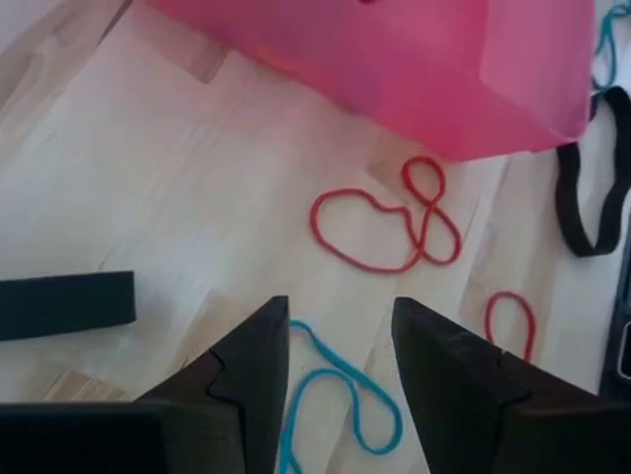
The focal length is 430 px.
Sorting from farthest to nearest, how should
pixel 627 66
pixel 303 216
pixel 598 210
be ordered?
pixel 627 66, pixel 598 210, pixel 303 216

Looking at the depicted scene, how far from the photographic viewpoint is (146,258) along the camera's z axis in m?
0.17

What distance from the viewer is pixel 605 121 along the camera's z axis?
13.65 inches

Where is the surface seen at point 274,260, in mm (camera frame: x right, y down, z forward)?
(-19, 11, 195)

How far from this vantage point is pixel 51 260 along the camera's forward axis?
0.15m

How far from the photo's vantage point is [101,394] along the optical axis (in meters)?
0.15

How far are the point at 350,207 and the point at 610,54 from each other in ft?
1.01

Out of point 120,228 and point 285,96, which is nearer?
point 120,228

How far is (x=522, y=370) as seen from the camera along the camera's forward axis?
68mm

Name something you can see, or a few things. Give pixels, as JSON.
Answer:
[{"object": "teal band", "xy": [352, 374]}, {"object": "red band", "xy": [387, 231]}, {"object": "flat black band", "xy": [37, 306]}]

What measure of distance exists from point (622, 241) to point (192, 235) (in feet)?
1.09

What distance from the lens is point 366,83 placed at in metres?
0.20

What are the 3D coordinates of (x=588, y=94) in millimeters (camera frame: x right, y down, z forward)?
(135, -71, 213)

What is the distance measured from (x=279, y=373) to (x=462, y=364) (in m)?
0.04

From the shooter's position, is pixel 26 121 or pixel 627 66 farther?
pixel 627 66

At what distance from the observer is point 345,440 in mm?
200

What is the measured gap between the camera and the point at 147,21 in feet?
0.59

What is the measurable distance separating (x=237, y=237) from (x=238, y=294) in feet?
0.08
